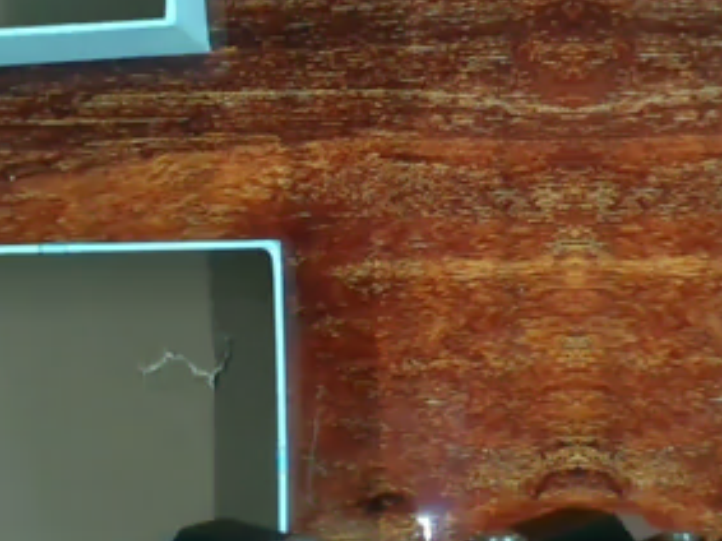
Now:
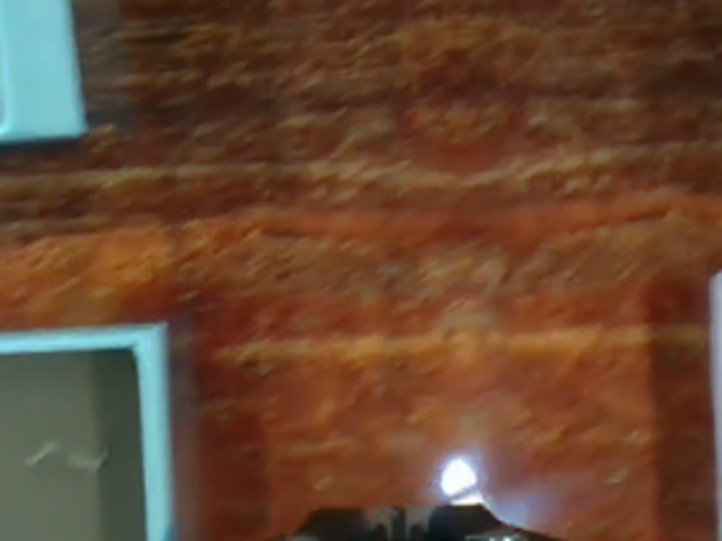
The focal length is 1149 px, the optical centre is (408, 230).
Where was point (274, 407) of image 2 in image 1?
[386, 325]
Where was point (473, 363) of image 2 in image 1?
[582, 287]
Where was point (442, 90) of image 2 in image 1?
[557, 24]
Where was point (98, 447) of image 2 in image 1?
[214, 359]
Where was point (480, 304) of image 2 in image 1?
[590, 230]
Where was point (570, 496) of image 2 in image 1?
[674, 417]
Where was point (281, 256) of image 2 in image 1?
[397, 179]
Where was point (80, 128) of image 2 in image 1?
[207, 47]
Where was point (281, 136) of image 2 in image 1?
[401, 63]
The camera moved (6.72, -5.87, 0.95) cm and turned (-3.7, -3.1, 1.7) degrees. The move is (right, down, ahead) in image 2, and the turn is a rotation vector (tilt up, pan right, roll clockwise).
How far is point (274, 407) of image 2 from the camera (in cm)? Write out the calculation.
In image 1: (386, 325)
Lens distortion: small
Corrected for the turn = (386, 325) rotated by (3.7, 3.1, -1.7) degrees = (450, 250)
Shift in x = 450 − 274 = 176 px
Pixels from centre = 450 − 408 = 42 px
Depth = (focal length × move right − pixels from centre × move ahead) / shift = (1149 × 6.72 − 42 × 0.95) / 176 = (7721.28 − 39.9) / 176 = 7681.38 / 176 = 43.6 cm
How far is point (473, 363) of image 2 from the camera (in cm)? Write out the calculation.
In image 1: (582, 287)
Lens distortion: small
Corrected for the turn = (582, 287) rotated by (3.7, 3.1, -1.7) degrees = (647, 207)
Shift in x = 647 − 473 = 174 px
Pixels from centre = 647 − 408 = 239 px
Depth = (focal length × move right − pixels from centre × move ahead) / shift = (1149 × 6.72 − 239 × 0.95) / 174 = (7721.28 − 227.05) / 174 = 7494.23 / 174 = 43.1 cm
